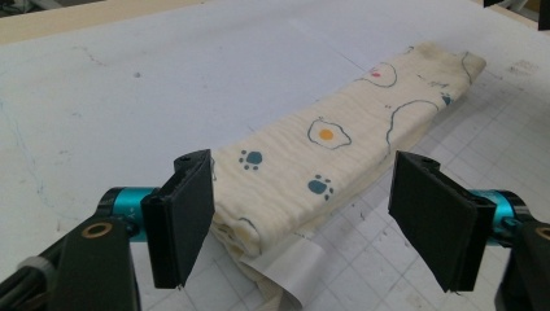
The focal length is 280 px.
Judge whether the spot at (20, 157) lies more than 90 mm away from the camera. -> yes
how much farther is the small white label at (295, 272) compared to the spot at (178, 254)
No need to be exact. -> 72 mm
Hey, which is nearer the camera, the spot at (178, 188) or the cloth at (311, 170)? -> the spot at (178, 188)
